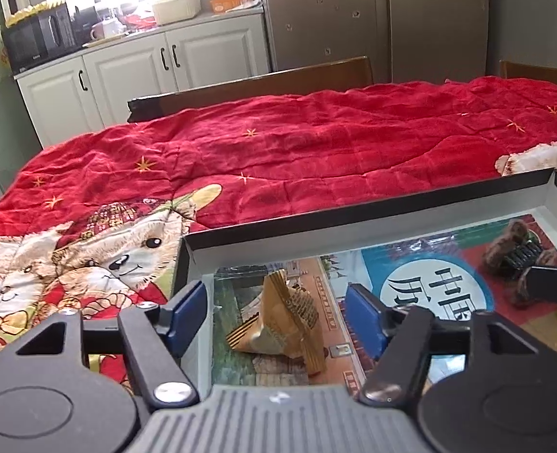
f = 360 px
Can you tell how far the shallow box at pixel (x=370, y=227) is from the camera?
9.9 inches
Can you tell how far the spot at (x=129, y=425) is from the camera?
2.0 inches
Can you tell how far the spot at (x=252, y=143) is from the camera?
15.8 inches
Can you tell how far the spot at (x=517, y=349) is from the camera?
2.9 inches
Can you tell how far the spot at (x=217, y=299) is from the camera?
9.3 inches
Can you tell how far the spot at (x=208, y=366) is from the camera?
7.8 inches
